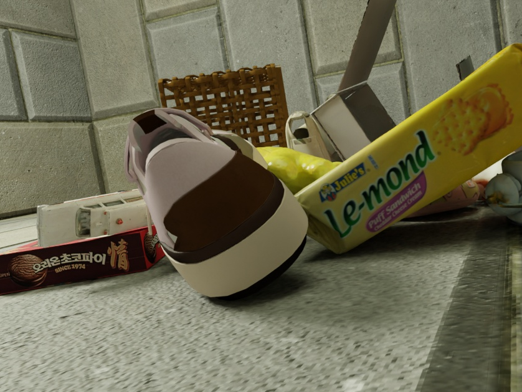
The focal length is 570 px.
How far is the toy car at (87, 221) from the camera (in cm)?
52.8
